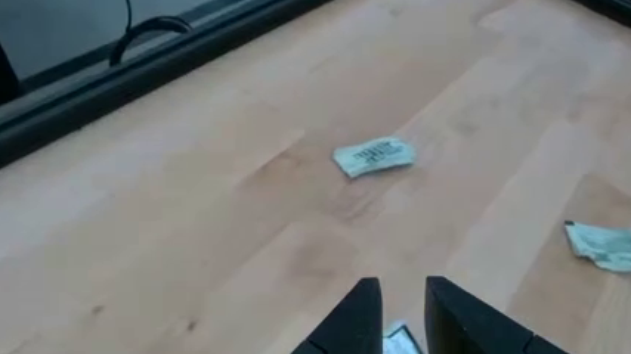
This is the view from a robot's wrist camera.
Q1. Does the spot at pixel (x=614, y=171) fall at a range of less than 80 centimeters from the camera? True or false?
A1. True

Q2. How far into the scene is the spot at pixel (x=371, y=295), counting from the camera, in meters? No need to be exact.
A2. Approx. 0.09 meters

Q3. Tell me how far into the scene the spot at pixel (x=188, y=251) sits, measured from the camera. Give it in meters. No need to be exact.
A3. Approx. 0.29 meters

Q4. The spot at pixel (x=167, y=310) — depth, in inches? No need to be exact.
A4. Approx. 11 inches

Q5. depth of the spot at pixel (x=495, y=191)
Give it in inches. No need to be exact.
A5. Approx. 14 inches

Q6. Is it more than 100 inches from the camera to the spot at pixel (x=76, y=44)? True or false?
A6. False

